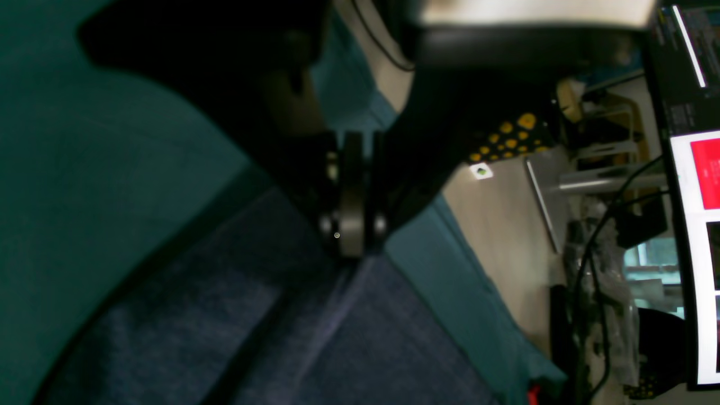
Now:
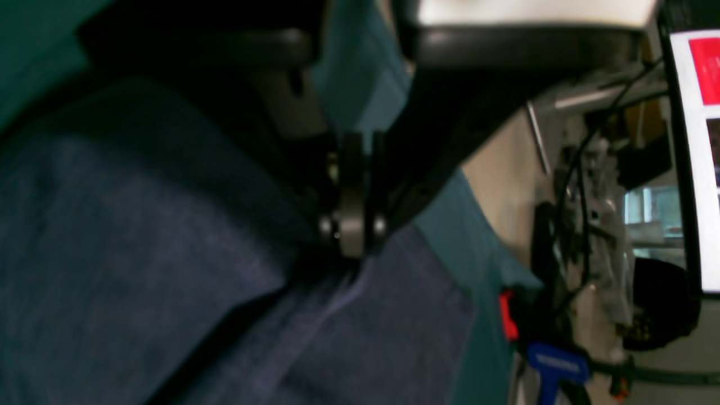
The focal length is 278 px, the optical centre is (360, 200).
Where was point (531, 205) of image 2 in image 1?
[546, 287]
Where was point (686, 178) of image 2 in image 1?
[686, 278]
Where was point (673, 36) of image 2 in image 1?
[673, 139]
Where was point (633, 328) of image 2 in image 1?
[638, 387]
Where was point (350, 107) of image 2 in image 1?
[401, 246]
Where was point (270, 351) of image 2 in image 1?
out of view
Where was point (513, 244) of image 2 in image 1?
[535, 334]
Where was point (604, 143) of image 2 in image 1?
[603, 206]
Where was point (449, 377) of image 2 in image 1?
out of view
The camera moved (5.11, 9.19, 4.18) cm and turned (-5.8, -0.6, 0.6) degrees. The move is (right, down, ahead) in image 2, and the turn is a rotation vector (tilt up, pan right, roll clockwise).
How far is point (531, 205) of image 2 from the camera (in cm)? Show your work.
In image 1: (546, 287)
Lens distortion: too large to triangulate
Estimated depth ~ 53.2 cm
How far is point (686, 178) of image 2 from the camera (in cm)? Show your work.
In image 1: (686, 278)
Lens distortion: too large to triangulate
Estimated depth ~ 37.2 cm
